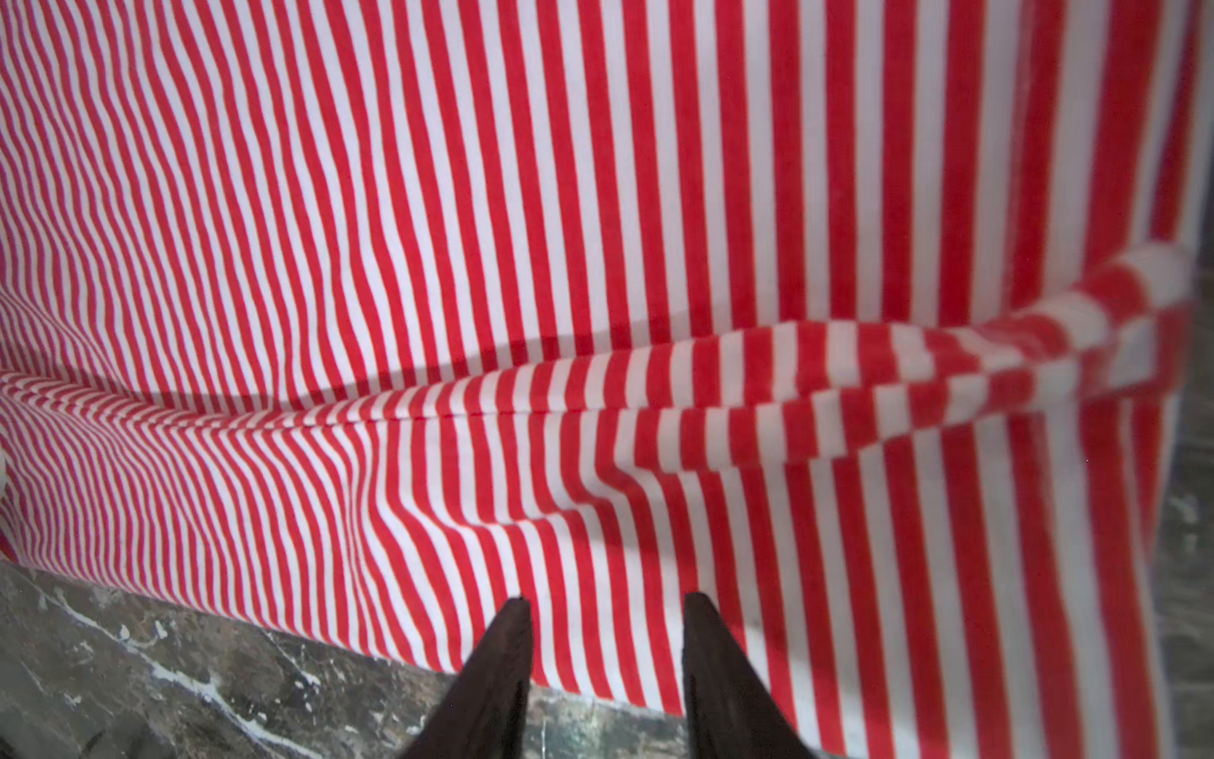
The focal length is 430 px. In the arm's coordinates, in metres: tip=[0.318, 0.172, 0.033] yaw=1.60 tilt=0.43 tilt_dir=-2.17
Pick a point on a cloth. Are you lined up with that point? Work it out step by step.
Cloth: pixel (592, 197)
Going straight down, the gripper lands at: (631, 560)
Offset right in the image ≈ -0.010 m
Offset up in the image ≈ 0.086 m
Image right, in the arm's axes = (cos(yaw), sin(yaw)) = (cos(1.60), sin(1.60)) = (-0.029, 1.000)
Image up, in the arm's axes = (-sin(yaw), cos(yaw)) = (-1.000, -0.029)
Move = offset right × image right + offset up × image up = -0.010 × (-0.029, 1.000) + 0.086 × (-1.000, -0.029) = (-0.086, -0.012) m
Target = tip + move = (0.318, 0.172) + (-0.086, -0.012) = (0.232, 0.160) m
Distance to move = √((-0.086)² + (-0.012)²) = 0.087 m
Lined up (within 0.02 m)? 0.087 ≥ 0.02, so no
